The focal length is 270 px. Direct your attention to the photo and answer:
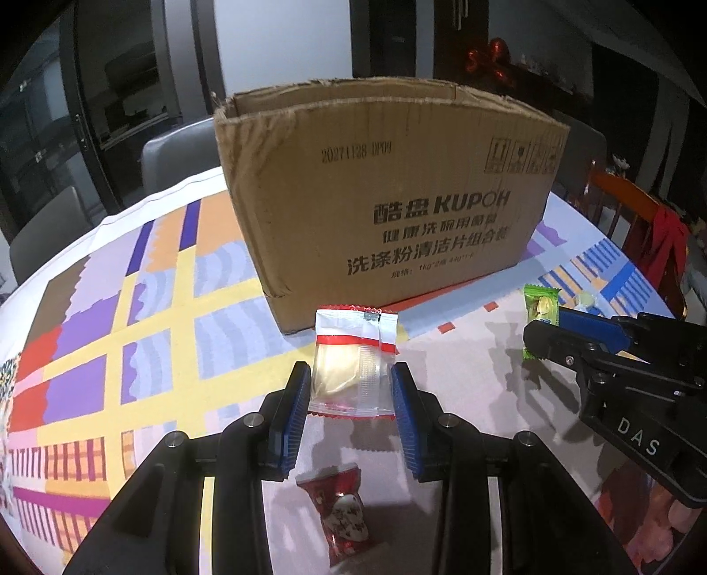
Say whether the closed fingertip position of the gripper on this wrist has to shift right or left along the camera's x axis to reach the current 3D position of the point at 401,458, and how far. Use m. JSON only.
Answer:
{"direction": "right", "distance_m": 0.030}

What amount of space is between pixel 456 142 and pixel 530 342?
11.5 cm

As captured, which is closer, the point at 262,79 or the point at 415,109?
the point at 415,109

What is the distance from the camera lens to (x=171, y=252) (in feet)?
0.909

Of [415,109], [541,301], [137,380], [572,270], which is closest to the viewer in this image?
[415,109]

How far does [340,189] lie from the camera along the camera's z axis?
0.119 meters

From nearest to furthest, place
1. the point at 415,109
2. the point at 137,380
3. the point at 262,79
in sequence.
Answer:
the point at 415,109 → the point at 137,380 → the point at 262,79

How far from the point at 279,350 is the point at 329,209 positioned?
11.1 cm

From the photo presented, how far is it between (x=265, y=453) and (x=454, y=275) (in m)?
0.190

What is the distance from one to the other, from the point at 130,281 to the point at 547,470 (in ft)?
1.261

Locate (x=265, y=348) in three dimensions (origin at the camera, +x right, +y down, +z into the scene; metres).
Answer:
(-0.063, 0.035, 0.192)

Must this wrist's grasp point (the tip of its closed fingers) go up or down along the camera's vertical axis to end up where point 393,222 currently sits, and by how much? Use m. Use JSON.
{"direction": "up", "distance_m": 0.078}

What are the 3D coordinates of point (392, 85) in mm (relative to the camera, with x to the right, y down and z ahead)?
(40, -205, 197)

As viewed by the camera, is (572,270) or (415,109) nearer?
(415,109)

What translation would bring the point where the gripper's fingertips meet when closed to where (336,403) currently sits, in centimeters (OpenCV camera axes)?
(-0.6, 1.0, -1.7)

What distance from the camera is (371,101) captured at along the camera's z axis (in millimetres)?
90

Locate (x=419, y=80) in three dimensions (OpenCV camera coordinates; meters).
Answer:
(0.069, -0.219, 0.199)

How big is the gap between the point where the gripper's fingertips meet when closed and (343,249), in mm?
66

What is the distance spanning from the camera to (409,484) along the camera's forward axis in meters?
0.129

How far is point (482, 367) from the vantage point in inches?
6.86

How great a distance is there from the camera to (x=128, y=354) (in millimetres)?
187

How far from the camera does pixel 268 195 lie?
0.110 m

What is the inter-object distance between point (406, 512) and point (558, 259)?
0.300 meters

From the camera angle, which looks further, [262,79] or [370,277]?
[262,79]

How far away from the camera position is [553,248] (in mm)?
259

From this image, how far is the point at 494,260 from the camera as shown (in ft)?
0.696

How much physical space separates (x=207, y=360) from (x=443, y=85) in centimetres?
34.0
